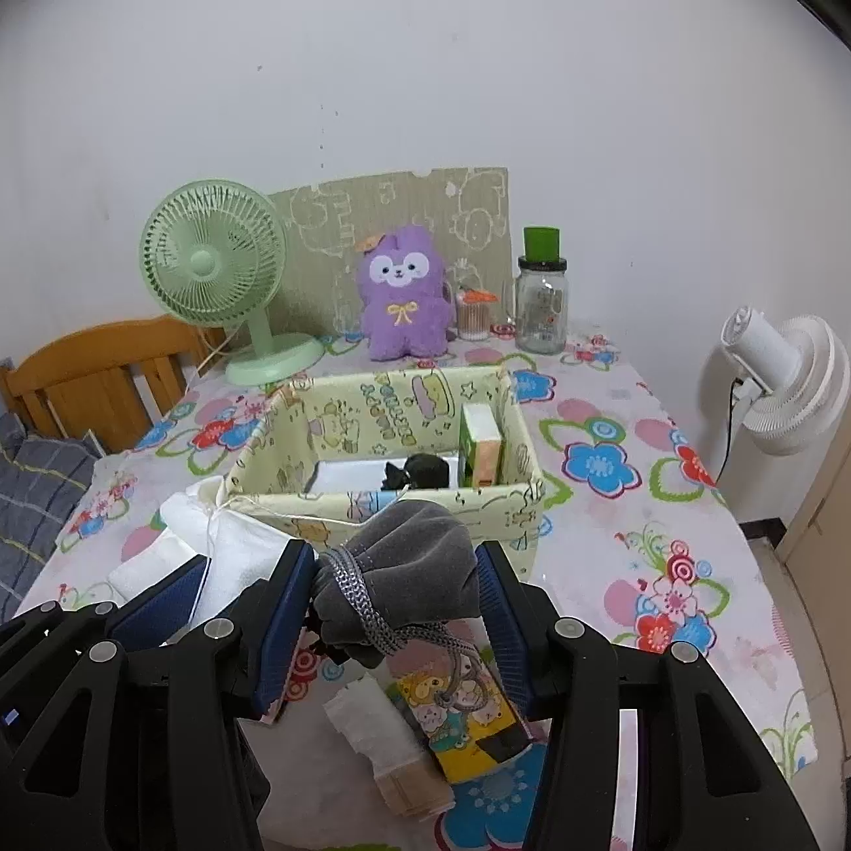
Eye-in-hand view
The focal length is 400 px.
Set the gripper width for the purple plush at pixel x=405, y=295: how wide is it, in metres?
around 0.128 metres
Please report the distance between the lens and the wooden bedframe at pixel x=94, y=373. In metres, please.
around 0.795 metres
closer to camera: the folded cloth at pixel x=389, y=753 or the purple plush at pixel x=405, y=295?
the folded cloth
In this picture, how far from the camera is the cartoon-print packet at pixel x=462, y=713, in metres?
around 0.179 metres
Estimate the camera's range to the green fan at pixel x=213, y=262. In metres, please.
around 0.442 metres
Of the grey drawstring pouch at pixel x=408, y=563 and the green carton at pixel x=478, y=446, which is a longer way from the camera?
the green carton
